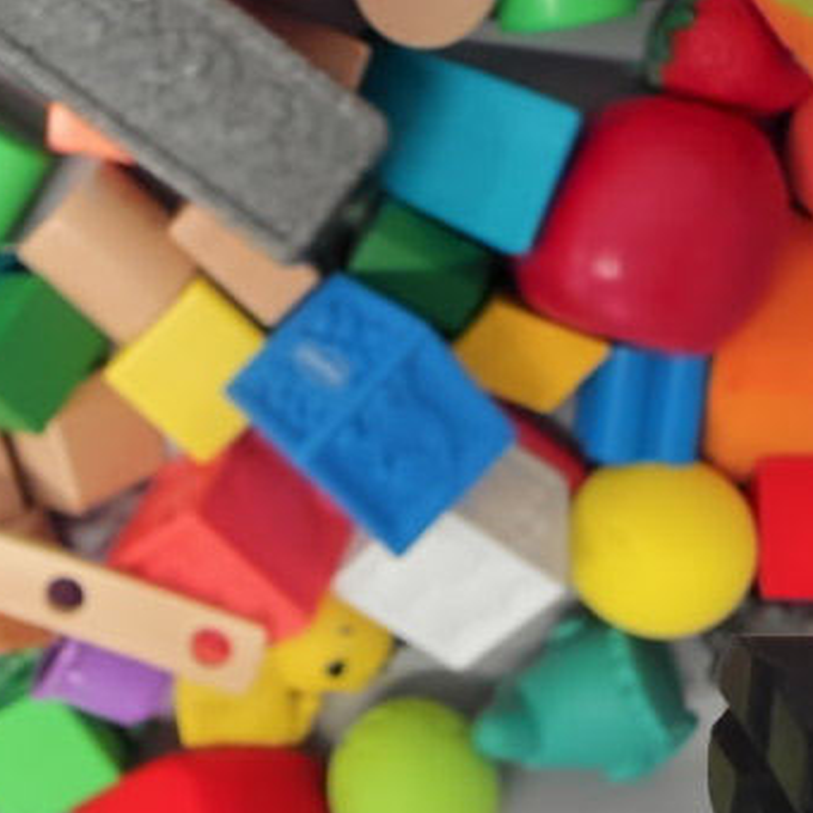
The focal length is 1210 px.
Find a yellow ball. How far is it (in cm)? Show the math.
Position in the image: (663, 548)
Opposite edges: (570, 551), (756, 551)
Size in the image = 756 − 570 = 186 px
Actual size ≈ 6.1 cm
Distance = focal length × actual size ÷ size in the image = 1210 × 6.1 ÷ 186 = 39.7 cm
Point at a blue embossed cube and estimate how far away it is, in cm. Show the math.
Position in the image: (371, 402)
Opposite edges: (285, 319), (462, 497)
Size in the image = √((462 − 285)² + (497 − 319)²) = 251 px
Actual size ≈ 7.8 cm
Distance = focal length × actual size ÷ size in the image = 1210 × 7.8 ÷ 251 = 37.6 cm
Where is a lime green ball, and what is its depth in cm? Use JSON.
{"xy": [412, 785], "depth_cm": 43.5}
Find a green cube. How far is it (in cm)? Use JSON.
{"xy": [34, 754], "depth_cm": 44.6}
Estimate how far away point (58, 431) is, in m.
0.410
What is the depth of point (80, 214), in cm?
37.9
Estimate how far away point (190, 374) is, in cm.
39.0
